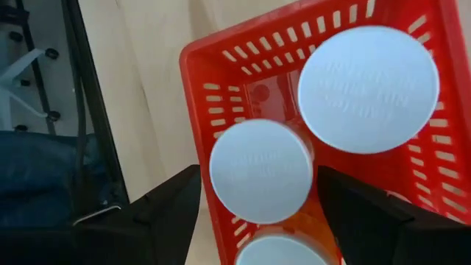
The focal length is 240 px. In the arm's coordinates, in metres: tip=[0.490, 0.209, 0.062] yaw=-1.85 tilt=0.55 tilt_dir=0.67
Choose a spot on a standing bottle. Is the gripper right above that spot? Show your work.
Standing bottle: at (261, 171)
Where the gripper would land: (262, 174)
Gap right in the picture: about 0.008 m
Gap up in the picture: about 0.006 m
Picture right, in the arm's axes = (cos(yaw), sin(yaw)) = (cos(-1.85), sin(-1.85)) = (-0.276, -0.961)
Picture up, in the arm's axes = (-sin(yaw), cos(yaw)) = (0.961, -0.276)
Move = gap right * picture right + gap up * picture up = 0.008 * (-0.276, -0.961) + 0.006 * (0.961, -0.276) = (0.004, -0.009) m
Target = tip + move = (0.490, 0.209) + (0.004, -0.009) = (0.494, 0.200) m
Length of the move = sqrt(0.004^2 + (-0.009)^2) = 0.010 m
Lined up (within 0.02 m)? 0.010 < 0.02, so yes
